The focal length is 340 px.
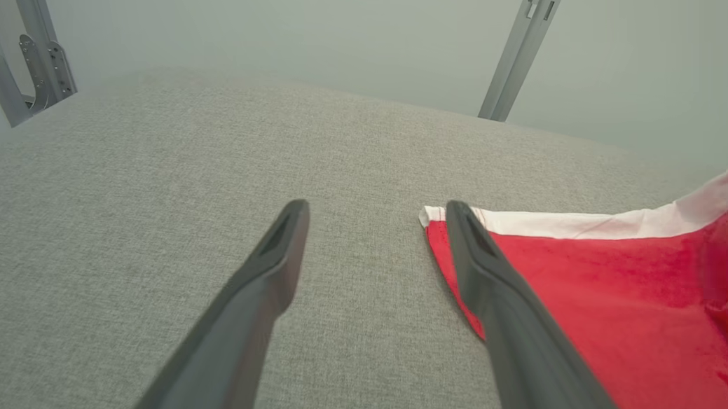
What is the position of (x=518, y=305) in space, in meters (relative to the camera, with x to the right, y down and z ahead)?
(0.034, 0.022, 0.075)

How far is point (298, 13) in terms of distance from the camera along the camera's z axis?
2.003 ft

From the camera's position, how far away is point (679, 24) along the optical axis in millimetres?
573

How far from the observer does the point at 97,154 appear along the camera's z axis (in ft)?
0.850

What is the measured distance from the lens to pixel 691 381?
188mm

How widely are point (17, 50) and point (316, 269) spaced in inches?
32.42

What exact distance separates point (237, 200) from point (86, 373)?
126mm

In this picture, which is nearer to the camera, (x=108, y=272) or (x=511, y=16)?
(x=108, y=272)

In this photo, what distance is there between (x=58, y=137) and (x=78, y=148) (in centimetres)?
2.8

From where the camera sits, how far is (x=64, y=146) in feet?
0.857

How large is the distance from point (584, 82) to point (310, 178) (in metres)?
0.662

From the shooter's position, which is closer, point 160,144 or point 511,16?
point 160,144

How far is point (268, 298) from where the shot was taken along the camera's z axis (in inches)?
3.14

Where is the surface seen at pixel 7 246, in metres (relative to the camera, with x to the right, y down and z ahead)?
(-0.206, 0.025, 0.190)

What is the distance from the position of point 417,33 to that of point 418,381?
62.7cm

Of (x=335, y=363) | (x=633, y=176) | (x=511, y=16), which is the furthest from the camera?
(x=511, y=16)

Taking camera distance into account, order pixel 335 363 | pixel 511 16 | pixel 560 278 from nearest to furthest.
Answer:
1. pixel 335 363
2. pixel 560 278
3. pixel 511 16

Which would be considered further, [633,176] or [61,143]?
[633,176]

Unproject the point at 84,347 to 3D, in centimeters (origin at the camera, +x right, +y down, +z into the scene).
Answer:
(-13.3, 6.9, 16.1)

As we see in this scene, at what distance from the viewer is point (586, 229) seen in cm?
27.1

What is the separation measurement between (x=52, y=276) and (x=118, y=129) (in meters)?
0.152

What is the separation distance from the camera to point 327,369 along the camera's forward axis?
0.573ft

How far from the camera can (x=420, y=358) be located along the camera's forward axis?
7.31 inches
